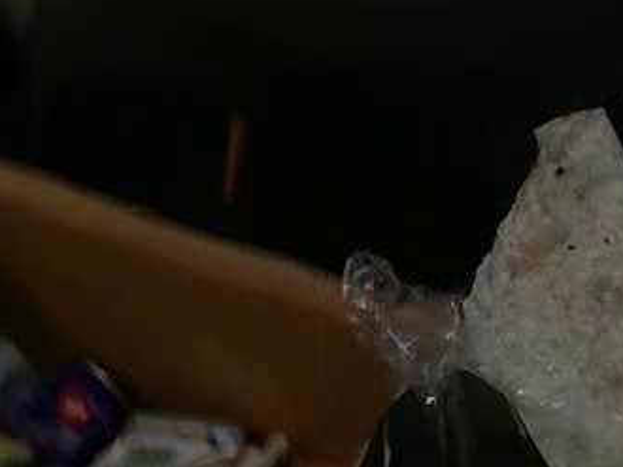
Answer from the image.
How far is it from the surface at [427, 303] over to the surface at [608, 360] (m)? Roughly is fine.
0.03 m
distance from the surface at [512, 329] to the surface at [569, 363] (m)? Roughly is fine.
0.01 m
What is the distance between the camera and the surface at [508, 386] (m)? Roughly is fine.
0.11 m
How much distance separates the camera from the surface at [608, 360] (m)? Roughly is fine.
0.11 m
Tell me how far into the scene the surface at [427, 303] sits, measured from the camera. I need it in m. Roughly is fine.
0.12 m
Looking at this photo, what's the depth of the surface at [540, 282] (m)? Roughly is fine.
0.11 m
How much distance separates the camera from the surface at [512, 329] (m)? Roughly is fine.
0.11 m
